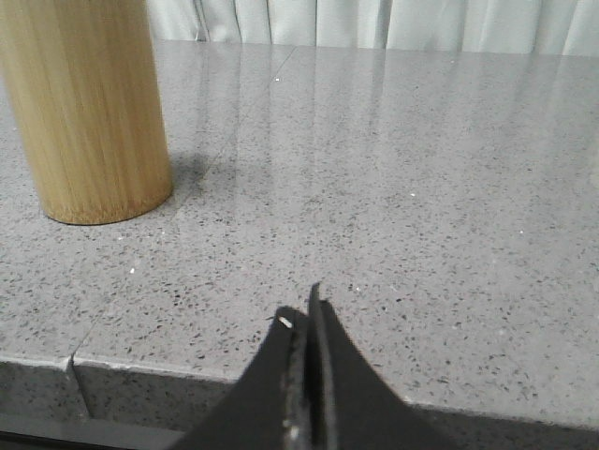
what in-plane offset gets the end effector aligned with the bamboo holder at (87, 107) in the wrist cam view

left 11.2 centimeters / up 3.8 centimeters

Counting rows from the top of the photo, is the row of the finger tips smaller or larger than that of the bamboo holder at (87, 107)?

larger

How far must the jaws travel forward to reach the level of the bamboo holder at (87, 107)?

14.4 centimeters

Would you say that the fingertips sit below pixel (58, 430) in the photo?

no

